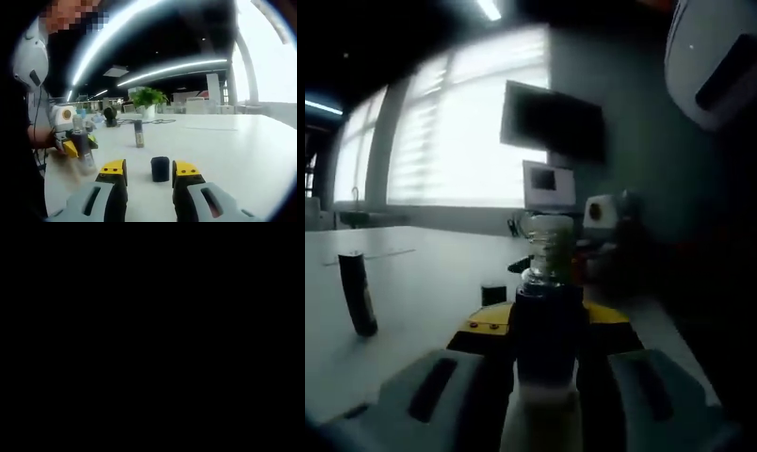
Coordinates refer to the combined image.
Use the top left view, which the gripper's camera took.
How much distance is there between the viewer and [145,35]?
1963mm

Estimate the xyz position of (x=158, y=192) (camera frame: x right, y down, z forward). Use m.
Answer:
(0.008, 0.113, 0.107)

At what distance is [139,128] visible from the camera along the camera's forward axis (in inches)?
11.02

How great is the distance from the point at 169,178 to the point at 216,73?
508.1cm

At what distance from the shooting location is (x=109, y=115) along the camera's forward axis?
1.993 feet

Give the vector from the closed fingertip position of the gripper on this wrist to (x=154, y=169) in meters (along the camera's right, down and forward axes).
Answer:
(-0.009, 0.031, 0.007)

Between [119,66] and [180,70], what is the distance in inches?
102.18

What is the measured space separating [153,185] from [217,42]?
11.194 feet

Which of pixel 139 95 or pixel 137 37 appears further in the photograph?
pixel 137 37

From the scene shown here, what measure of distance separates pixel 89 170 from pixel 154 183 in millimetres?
125

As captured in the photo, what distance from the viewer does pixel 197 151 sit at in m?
0.22

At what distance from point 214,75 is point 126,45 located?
3984 millimetres

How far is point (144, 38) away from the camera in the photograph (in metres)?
2.08

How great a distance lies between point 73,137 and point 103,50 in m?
3.25

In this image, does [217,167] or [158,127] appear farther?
[158,127]

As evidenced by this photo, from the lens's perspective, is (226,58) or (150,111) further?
(226,58)

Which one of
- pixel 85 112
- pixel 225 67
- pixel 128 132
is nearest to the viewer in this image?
pixel 128 132

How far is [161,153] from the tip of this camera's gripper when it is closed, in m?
0.12

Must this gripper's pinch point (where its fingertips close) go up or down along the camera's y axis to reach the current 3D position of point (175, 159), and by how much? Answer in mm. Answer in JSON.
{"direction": "down", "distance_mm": 46}

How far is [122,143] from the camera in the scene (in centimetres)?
33.3

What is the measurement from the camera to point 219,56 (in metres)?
2.54

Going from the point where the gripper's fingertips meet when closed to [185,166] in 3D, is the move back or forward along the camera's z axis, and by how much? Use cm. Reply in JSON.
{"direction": "back", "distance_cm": 4.4}

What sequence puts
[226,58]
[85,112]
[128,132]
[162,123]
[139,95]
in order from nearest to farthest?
[128,132]
[162,123]
[139,95]
[85,112]
[226,58]

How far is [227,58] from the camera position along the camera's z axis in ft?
8.45

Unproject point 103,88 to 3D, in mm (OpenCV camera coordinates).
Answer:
(-2887, -1488, 5119)

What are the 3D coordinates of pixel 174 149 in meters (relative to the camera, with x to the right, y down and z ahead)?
(0.059, 0.096, 0.250)

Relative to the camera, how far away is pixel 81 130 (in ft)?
0.43
